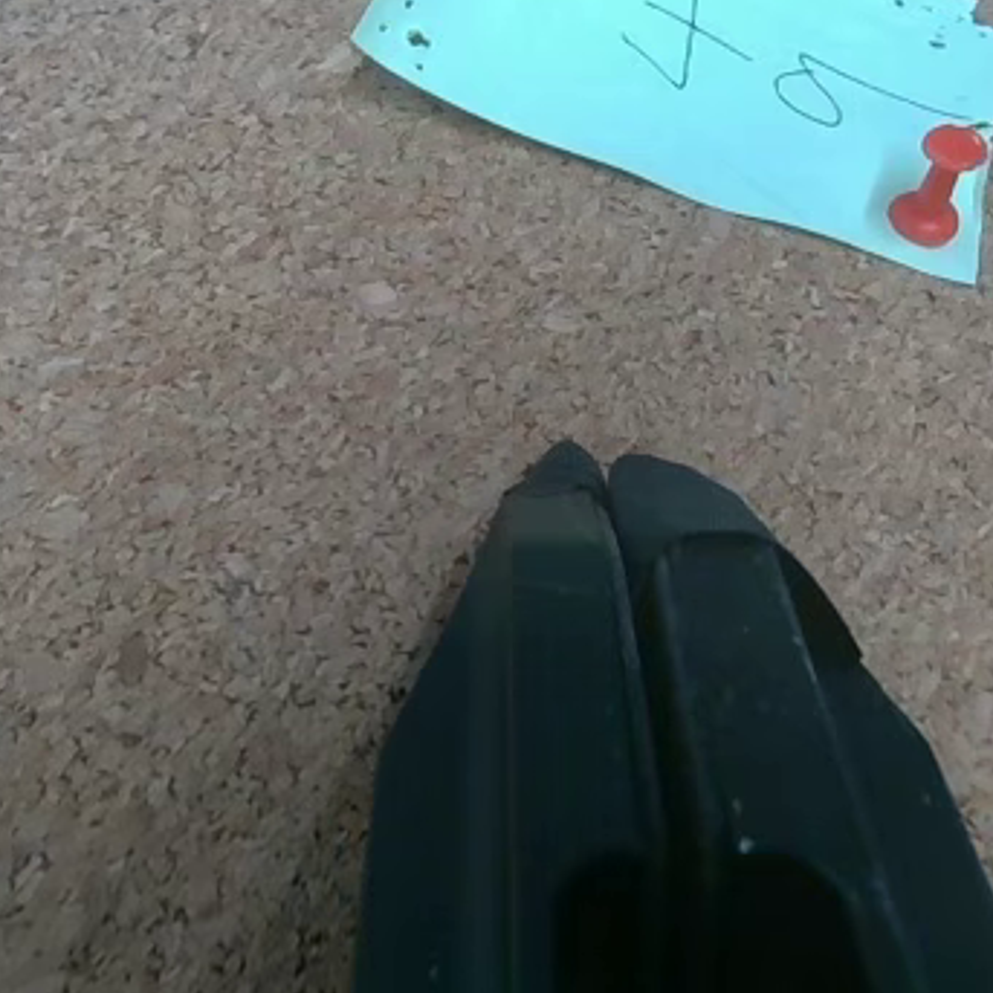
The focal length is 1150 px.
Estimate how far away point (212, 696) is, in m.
0.094
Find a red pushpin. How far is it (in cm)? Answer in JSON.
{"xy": [922, 215], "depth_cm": 12.9}
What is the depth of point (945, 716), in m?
0.099
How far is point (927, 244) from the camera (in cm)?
13.0
